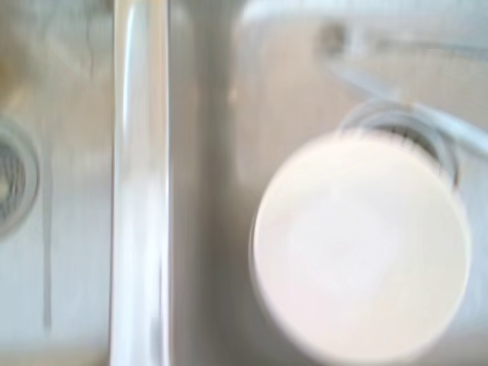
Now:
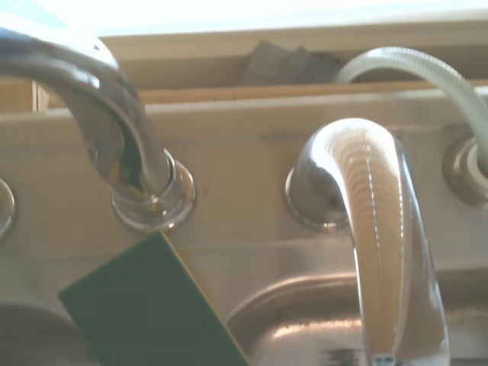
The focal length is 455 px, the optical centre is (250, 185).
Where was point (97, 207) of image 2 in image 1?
out of view
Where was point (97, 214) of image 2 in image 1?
out of view
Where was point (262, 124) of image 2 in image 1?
out of view
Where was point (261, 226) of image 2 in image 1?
out of view
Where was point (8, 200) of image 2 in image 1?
out of view
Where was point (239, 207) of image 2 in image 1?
out of view
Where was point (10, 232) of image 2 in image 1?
out of view
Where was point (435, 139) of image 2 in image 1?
out of view
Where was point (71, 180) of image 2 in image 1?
out of view
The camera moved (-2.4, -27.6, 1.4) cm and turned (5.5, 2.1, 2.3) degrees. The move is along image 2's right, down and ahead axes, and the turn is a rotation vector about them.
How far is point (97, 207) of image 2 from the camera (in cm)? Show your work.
Match in image 1: out of view, so can't triangulate
Depth by eye ≈ 27.6 cm
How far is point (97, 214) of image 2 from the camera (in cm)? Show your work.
Match in image 1: out of view, so can't triangulate
Depth by eye ≈ 27.5 cm
